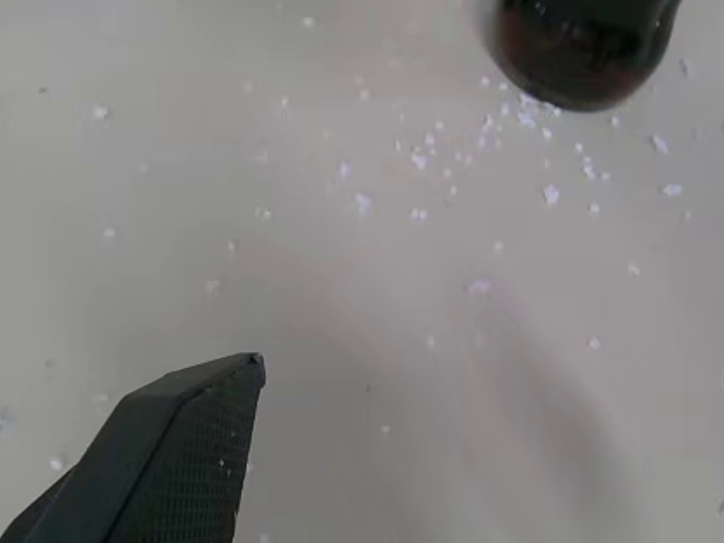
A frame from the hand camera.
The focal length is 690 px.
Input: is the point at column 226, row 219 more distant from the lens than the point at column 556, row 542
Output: Yes
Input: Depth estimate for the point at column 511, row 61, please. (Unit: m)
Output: The point at column 511, row 61 has a depth from the camera of 0.216 m.
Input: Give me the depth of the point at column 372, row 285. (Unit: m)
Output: Judging by eye, the point at column 372, row 285 is 0.179 m from the camera.
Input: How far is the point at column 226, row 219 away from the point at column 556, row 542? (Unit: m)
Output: Between the point at column 226, row 219 and the point at column 556, row 542, the distance is 0.114 m.
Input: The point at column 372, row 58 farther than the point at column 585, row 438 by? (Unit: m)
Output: Compared with the point at column 585, row 438, the point at column 372, row 58 is farther from the lens by 0.057 m.
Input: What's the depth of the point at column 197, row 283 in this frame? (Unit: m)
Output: Relative to the camera, the point at column 197, row 283 sits at a depth of 0.173 m.
